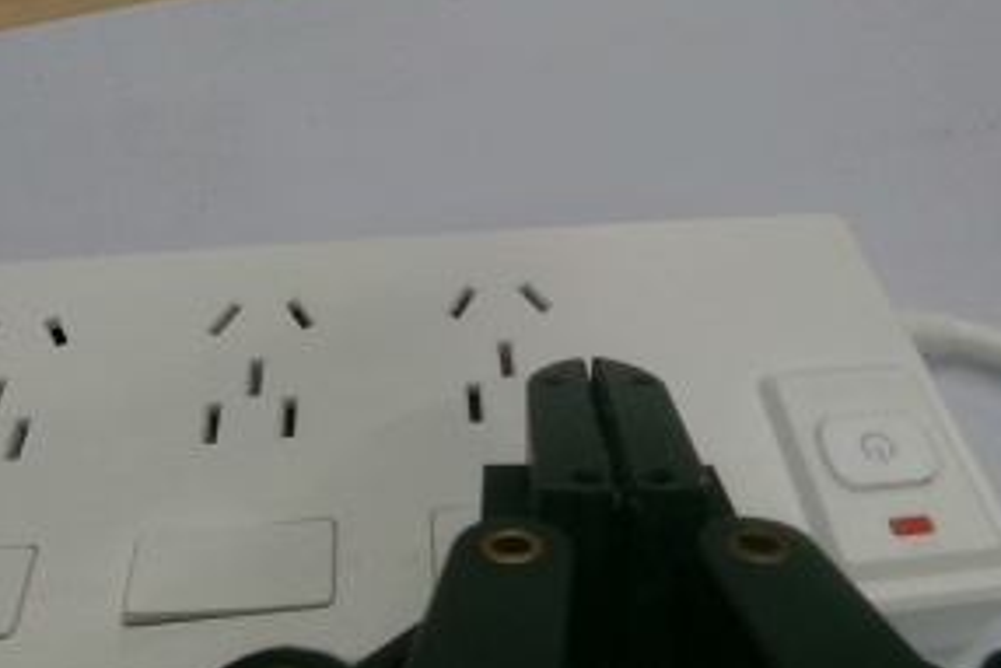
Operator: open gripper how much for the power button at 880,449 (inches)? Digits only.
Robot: 0.7
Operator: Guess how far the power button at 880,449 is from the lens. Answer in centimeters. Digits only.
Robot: 12.6
